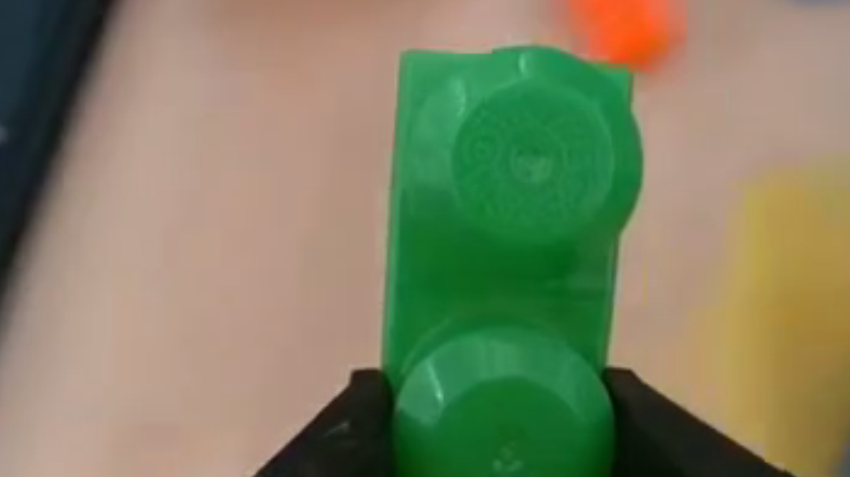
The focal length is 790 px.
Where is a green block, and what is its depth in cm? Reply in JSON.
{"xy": [510, 302], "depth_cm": 9.3}
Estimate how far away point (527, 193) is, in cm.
8.2
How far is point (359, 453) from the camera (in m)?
0.080
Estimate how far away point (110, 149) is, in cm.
34.7
